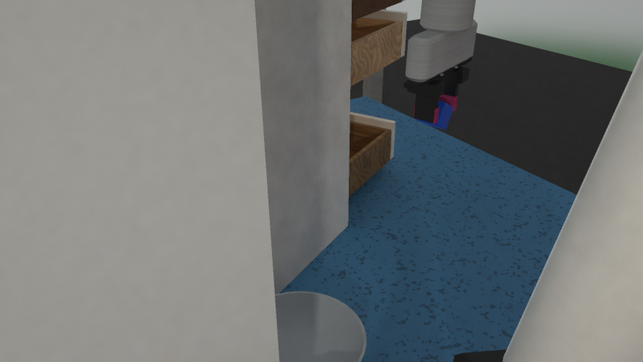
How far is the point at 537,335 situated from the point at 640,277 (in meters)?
0.086

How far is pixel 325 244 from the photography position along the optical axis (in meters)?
0.789

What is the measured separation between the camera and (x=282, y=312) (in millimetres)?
641

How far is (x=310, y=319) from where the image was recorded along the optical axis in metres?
0.639

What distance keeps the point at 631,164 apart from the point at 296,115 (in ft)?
1.476

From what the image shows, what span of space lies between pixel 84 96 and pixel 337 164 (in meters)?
0.581

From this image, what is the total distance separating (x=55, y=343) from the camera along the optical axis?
0.225 m

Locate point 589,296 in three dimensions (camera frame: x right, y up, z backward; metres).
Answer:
(0.133, -0.057, -0.259)

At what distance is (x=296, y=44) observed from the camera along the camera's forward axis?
0.594 metres

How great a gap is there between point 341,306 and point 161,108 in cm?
46.6

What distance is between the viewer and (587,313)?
26.5 cm

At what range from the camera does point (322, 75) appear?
661 mm

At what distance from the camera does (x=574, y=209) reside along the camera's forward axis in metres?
0.262

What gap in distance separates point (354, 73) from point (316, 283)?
31.9cm

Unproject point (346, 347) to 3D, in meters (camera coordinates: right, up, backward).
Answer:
(0.028, -0.190, -0.598)

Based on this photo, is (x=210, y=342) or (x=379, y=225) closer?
(x=210, y=342)

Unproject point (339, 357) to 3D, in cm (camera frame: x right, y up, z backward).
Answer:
(2.1, -20.0, -59.3)

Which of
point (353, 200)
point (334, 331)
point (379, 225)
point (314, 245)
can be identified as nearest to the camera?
point (334, 331)

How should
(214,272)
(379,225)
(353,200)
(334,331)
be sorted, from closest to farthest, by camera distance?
(214,272)
(334,331)
(379,225)
(353,200)

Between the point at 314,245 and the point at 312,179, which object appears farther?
the point at 314,245

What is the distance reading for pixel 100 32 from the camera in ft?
0.599

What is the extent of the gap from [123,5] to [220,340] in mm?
170
